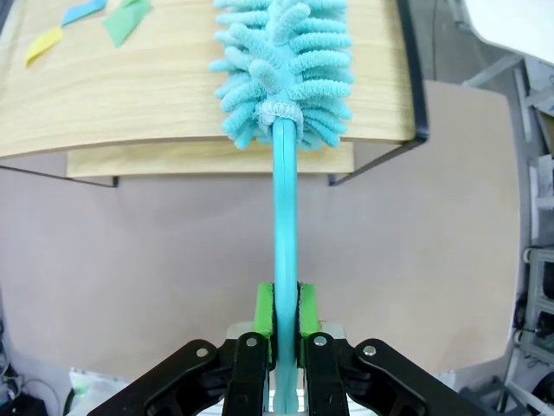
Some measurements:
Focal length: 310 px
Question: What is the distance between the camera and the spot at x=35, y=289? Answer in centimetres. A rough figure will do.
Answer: 53 cm.

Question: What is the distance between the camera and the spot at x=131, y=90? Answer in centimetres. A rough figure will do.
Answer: 20 cm.

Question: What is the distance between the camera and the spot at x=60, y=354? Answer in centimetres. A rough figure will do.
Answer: 53 cm.

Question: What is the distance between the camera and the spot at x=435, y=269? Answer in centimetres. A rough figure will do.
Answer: 54 cm.

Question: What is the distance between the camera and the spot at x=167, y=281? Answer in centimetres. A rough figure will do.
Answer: 54 cm.

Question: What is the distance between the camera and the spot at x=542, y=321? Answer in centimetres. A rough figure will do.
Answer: 134 cm.

